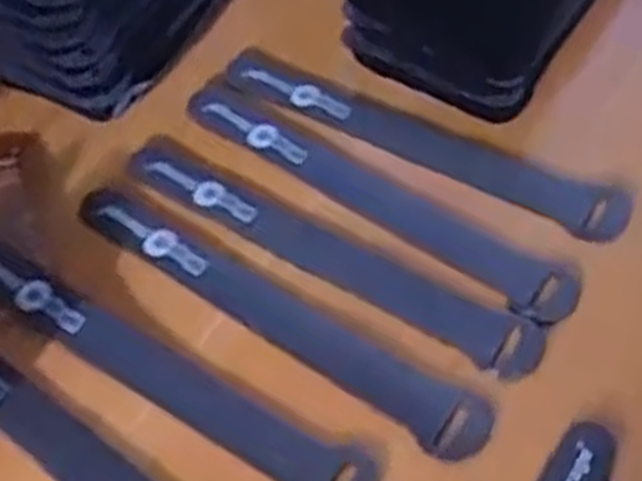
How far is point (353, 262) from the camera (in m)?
0.41
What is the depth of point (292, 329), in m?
0.39
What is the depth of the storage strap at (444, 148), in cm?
44.5
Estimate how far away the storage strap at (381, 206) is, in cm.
43.2
